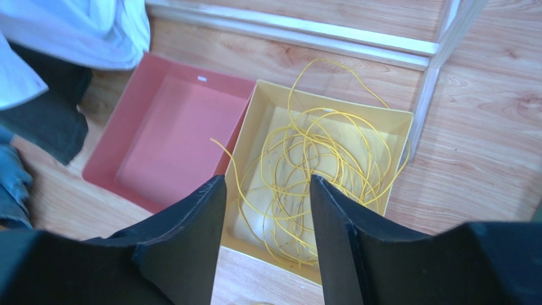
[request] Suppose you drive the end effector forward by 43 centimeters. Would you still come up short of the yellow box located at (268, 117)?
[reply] no
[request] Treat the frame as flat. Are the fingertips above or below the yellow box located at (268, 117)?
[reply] below
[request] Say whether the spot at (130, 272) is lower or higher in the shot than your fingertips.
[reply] lower
